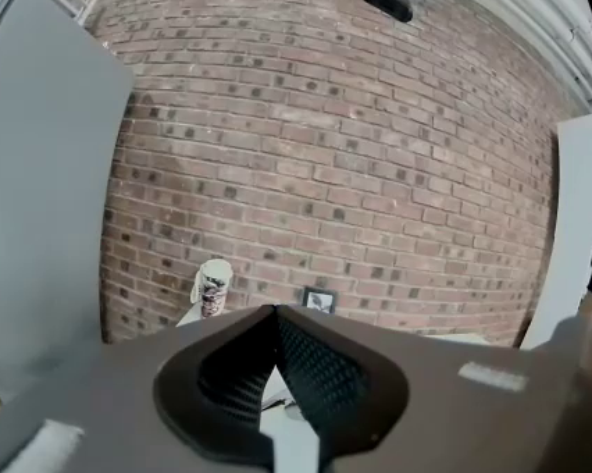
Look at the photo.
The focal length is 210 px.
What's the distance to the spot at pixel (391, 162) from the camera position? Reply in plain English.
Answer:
Measured from the camera, the spot at pixel (391, 162) is 650 millimetres away.
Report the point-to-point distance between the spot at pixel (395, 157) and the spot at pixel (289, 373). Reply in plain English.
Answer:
The estimated distance from the spot at pixel (289, 373) to the spot at pixel (395, 157) is 721 millimetres.
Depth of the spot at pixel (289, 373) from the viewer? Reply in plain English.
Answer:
Along the camera's viewing axis, the spot at pixel (289, 373) is 104 millimetres out.
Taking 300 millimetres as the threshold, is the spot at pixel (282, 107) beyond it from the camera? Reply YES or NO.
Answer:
YES
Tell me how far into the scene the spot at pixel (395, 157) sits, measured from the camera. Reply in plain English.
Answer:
The distance from the camera to the spot at pixel (395, 157) is 649 millimetres.
